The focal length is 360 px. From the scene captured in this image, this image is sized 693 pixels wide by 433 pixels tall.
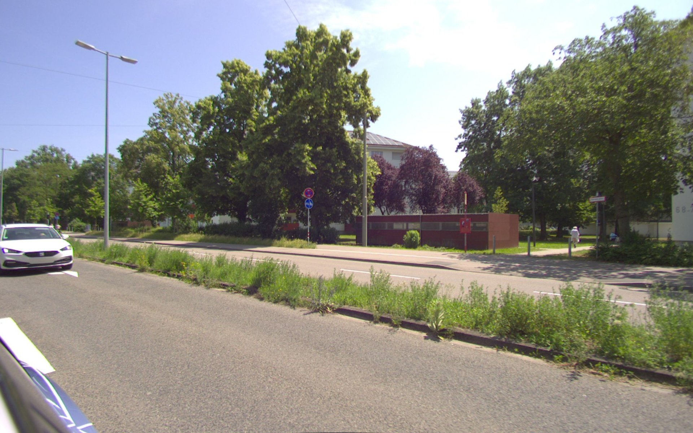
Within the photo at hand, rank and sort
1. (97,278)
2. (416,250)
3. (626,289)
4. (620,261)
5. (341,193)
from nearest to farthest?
(626,289) < (97,278) < (620,261) < (416,250) < (341,193)

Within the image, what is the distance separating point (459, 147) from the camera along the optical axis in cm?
5242

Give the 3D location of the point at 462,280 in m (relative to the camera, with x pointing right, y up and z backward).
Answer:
(3.46, -1.82, -10.31)

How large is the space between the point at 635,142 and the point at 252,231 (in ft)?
89.6

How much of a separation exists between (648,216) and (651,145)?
49.3 metres

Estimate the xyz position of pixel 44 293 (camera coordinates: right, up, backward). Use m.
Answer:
(-6.46, -1.66, -7.84)

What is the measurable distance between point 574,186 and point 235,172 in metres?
41.9

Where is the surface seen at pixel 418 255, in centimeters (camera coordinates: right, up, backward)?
(380, -193, -1767)

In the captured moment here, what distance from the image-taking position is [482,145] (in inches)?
2082

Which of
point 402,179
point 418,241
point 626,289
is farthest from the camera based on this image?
point 402,179

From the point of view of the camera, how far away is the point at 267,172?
25.7 metres

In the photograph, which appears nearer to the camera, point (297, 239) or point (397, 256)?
point (397, 256)

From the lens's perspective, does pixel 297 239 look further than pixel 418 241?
Yes

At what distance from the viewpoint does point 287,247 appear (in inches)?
902

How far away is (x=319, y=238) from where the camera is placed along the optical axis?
28.4 meters

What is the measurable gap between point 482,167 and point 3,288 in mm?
55792

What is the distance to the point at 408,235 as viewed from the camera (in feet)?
71.4

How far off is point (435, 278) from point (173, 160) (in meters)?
42.5

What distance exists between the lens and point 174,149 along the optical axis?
42791 mm

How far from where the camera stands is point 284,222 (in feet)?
104

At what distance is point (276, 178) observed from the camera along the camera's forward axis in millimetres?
25607

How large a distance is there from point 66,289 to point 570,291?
38.7ft
